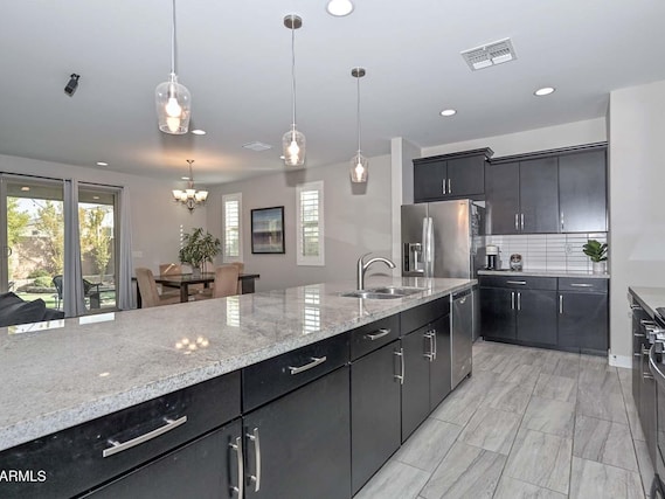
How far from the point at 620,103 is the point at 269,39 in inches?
131

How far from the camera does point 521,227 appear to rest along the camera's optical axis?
452cm

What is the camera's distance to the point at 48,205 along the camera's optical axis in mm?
6099

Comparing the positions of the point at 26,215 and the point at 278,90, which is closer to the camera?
the point at 278,90

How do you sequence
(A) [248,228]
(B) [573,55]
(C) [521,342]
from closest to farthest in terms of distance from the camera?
(B) [573,55] → (C) [521,342] → (A) [248,228]

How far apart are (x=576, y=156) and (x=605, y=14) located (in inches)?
83.7

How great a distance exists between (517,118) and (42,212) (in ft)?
23.4

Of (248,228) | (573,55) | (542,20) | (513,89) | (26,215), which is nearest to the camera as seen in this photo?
(542,20)

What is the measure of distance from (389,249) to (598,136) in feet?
10.0

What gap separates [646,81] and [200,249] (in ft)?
22.0

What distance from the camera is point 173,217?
7.90m

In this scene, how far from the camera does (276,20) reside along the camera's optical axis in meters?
2.40

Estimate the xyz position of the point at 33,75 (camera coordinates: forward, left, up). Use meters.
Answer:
(3.08, 2.49, 1.45)

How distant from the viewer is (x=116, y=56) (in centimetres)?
281

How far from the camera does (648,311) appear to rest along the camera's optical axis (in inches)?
78.5

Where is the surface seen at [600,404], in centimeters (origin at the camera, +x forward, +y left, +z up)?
(275, -202, -117)

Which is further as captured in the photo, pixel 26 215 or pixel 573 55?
pixel 26 215

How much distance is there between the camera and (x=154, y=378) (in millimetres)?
903

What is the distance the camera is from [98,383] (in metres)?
0.86

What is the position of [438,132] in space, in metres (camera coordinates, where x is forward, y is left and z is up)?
(4.76, -1.39, 1.52)

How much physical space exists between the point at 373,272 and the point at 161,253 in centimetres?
453

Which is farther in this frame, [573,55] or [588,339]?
[588,339]

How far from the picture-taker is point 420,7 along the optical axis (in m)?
2.29
